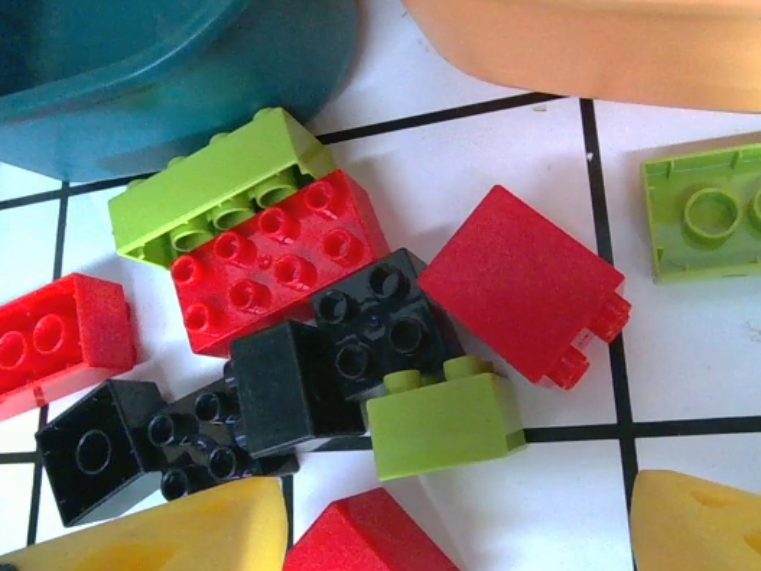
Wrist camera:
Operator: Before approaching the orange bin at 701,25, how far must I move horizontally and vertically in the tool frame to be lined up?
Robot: Right 4.7 cm, then up 7.0 cm.
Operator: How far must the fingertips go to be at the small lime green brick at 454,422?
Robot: 3.8 cm.
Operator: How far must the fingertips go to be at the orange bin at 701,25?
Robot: 9.9 cm.
